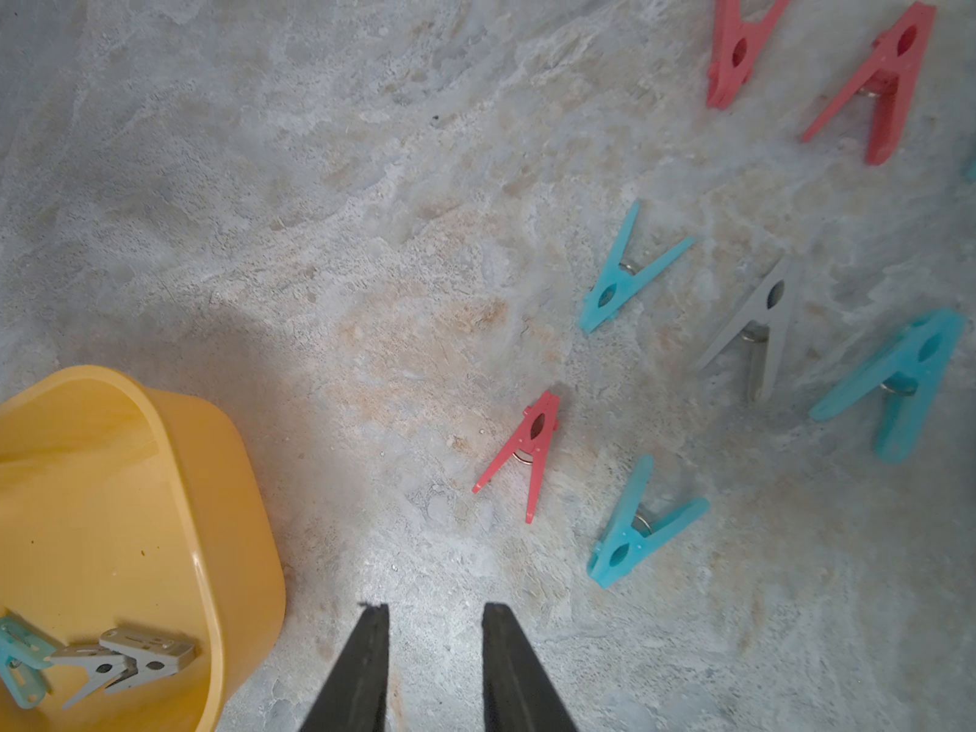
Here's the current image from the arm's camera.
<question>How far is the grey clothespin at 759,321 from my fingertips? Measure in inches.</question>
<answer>Approximately 6.9 in.</answer>
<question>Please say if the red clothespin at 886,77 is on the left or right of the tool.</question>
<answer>The red clothespin at 886,77? right.</answer>
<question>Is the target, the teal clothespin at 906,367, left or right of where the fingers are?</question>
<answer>right</answer>
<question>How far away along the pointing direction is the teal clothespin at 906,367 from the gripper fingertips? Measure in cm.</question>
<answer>It's 8.0 cm.</answer>
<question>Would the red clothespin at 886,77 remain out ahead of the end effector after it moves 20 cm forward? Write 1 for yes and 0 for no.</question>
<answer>0</answer>
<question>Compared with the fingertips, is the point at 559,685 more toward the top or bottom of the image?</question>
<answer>The point at 559,685 is closer to the bottom edge than the fingertips.</answer>
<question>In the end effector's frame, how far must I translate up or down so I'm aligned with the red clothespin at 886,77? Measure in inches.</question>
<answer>Shift 4.6 in up.</answer>
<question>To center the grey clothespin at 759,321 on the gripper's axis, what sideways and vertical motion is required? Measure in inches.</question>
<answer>Shift 5.3 in right and 1.3 in up.</answer>
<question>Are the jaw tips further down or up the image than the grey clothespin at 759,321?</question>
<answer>The jaw tips are further down in the image.</answer>
